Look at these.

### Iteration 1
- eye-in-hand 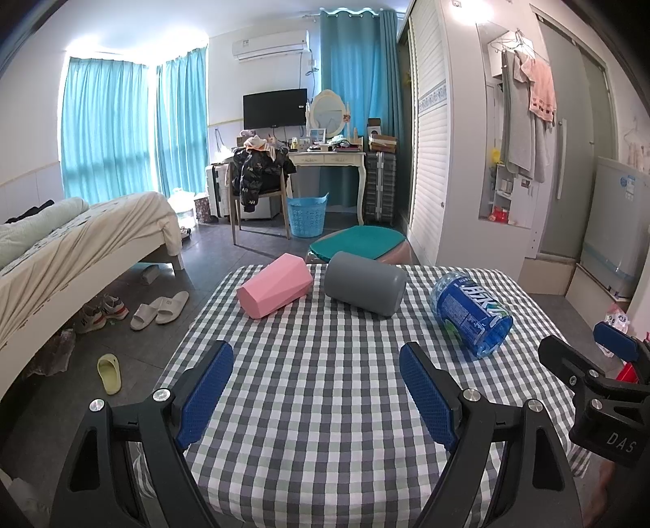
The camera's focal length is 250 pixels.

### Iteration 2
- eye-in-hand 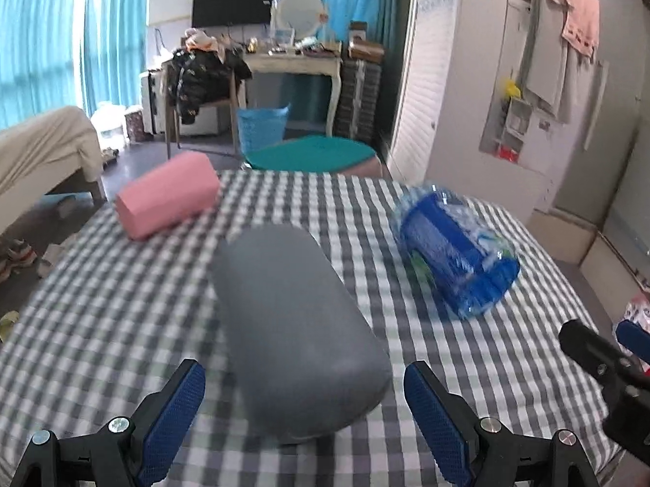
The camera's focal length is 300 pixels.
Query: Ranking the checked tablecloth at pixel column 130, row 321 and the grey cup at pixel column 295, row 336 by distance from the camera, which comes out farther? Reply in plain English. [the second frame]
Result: The checked tablecloth sits farther back.
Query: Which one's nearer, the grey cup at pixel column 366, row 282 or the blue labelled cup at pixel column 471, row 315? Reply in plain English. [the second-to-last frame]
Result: Going with the blue labelled cup.
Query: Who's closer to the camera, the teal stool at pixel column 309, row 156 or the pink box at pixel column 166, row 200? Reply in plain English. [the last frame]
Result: Closer: the pink box
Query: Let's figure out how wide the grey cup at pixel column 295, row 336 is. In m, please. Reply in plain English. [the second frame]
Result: Something like 0.064 m.
